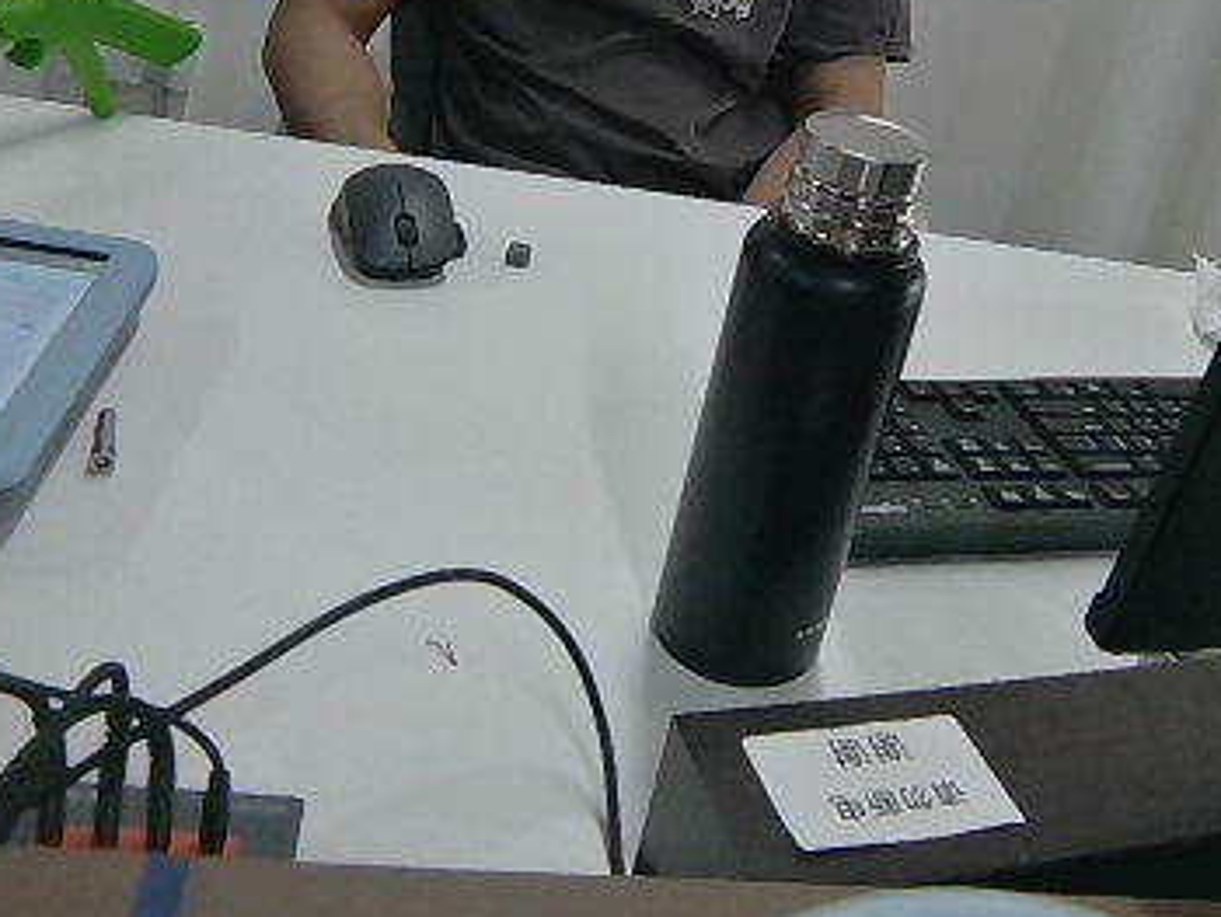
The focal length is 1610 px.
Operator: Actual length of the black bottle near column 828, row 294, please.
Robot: 0.228 meters.
